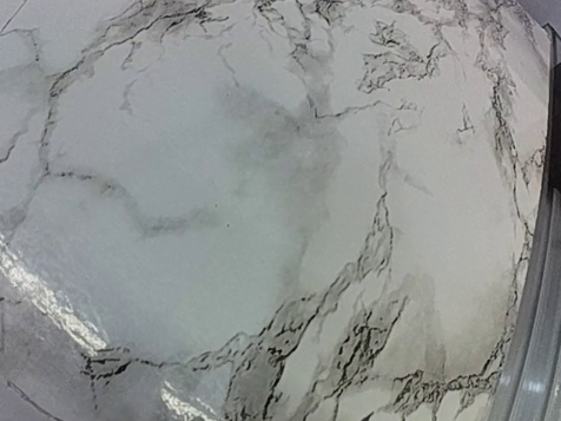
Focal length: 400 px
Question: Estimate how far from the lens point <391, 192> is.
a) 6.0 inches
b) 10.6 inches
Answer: a) 6.0 inches

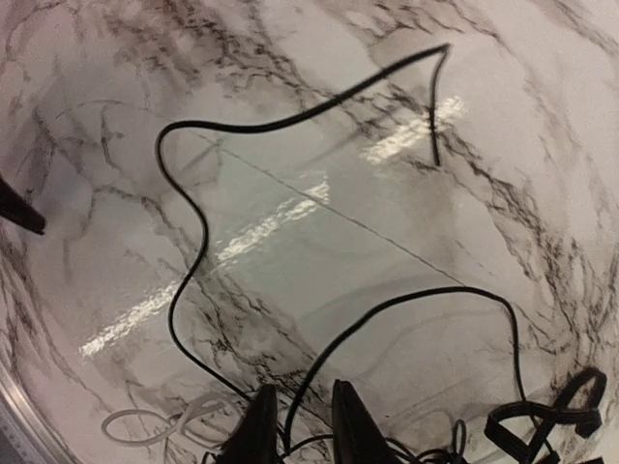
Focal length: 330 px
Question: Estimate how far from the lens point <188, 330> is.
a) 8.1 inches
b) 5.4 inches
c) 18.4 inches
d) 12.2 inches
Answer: b) 5.4 inches

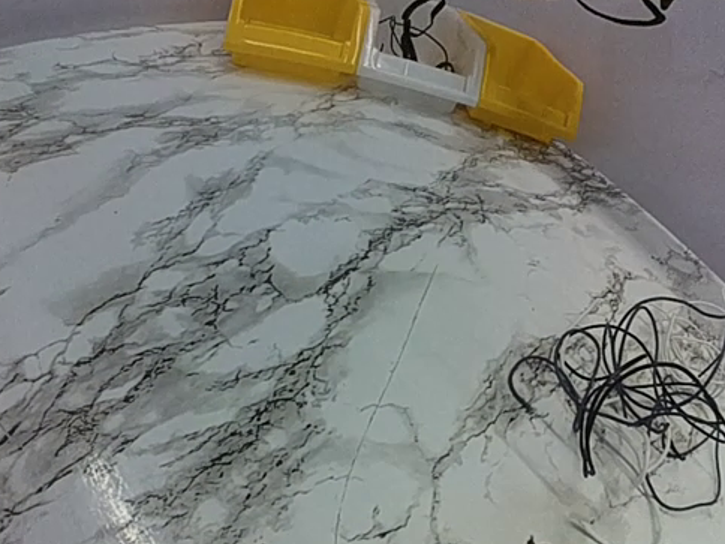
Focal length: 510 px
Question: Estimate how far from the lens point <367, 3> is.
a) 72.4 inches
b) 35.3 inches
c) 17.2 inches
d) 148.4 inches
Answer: c) 17.2 inches

